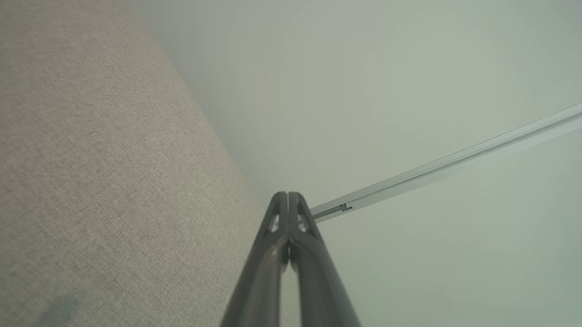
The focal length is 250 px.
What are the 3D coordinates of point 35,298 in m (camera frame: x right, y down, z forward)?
(-0.131, 0.069, 0.116)

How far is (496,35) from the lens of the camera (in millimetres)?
578

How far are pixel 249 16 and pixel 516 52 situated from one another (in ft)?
2.127

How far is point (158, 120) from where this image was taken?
0.282 m

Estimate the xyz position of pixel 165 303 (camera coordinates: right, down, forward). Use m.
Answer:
(-0.096, 0.107, 0.180)

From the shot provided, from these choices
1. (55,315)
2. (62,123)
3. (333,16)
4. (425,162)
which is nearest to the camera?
(55,315)

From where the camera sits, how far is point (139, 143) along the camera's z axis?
23.5 cm

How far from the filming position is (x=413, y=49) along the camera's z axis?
23.70 inches

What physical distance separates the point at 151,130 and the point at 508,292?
1.292m

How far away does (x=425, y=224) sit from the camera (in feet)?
2.652

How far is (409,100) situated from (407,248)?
51.2cm

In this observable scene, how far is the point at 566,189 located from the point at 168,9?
125.4 cm

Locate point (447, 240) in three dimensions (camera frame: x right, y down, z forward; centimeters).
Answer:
(54.1, 26.5, 82.4)

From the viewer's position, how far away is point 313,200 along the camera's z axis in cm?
77.8

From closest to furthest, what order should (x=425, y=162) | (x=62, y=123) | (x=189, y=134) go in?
(x=62, y=123) → (x=189, y=134) → (x=425, y=162)

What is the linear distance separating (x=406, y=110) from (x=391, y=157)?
0.136 meters

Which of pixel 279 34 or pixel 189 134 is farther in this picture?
pixel 279 34

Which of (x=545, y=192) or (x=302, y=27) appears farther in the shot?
(x=545, y=192)

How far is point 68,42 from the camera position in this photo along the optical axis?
8.47 inches

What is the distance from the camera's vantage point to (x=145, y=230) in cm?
19.5

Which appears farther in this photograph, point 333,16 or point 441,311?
point 441,311

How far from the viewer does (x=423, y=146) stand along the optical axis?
70.4cm

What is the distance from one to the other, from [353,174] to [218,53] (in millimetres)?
494
